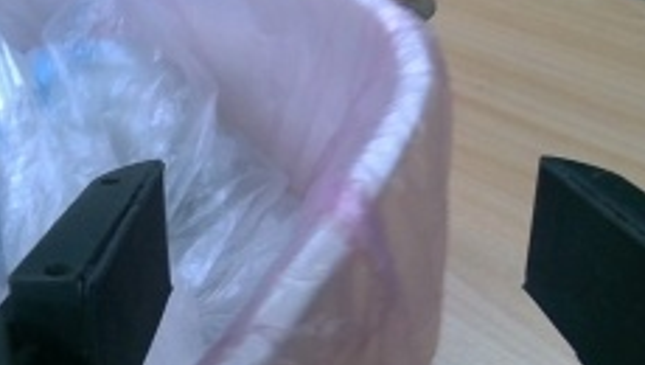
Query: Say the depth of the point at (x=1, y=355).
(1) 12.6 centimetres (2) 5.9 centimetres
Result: 2
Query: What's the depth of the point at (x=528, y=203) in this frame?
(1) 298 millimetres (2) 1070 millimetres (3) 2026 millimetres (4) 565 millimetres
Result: 1
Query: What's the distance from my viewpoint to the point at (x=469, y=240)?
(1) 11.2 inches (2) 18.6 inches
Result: 1
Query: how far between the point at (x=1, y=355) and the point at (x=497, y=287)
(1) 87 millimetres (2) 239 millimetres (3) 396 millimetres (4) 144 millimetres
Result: 2
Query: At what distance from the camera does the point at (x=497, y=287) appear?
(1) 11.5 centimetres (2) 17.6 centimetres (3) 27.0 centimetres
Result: 3
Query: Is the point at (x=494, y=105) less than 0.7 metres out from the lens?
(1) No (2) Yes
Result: 2
